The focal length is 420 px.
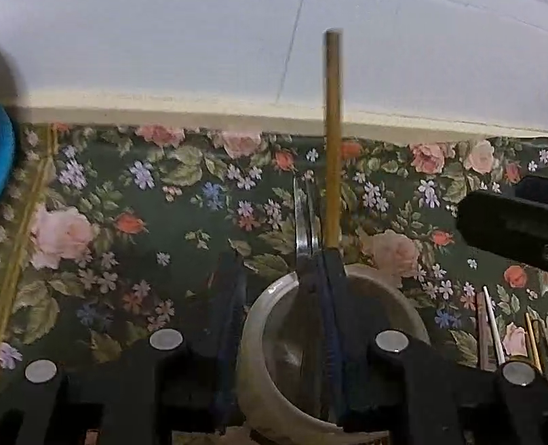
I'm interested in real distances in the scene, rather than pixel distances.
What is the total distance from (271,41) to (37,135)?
0.22 metres

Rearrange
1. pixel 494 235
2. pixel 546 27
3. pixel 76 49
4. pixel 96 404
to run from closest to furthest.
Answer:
pixel 96 404 → pixel 494 235 → pixel 76 49 → pixel 546 27

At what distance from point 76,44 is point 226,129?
150 millimetres

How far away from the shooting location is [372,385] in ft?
0.26

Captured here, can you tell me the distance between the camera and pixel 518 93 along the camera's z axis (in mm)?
382

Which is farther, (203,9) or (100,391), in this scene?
(203,9)

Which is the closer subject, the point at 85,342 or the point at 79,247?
the point at 85,342

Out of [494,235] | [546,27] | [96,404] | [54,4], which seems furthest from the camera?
[546,27]

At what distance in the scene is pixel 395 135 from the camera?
1.284 feet

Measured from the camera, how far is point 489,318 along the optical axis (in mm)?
316

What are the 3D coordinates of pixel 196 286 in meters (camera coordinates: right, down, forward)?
(-0.055, 0.047, 0.293)

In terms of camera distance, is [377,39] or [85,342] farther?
[377,39]

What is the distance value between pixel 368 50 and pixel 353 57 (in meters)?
0.01

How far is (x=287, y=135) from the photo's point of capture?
37.1 centimetres

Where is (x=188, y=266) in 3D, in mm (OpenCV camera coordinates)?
(-62, 33, 301)

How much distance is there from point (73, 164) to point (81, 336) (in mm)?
155

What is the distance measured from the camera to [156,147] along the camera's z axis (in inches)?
13.92

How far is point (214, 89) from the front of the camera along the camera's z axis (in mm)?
341

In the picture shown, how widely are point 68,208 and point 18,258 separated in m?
0.06

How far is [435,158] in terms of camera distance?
1.333ft

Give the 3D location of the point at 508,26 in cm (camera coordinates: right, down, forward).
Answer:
(21.9, -17.4, 31.0)

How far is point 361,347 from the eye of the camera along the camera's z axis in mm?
86

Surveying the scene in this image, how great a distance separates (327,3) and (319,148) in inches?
5.39
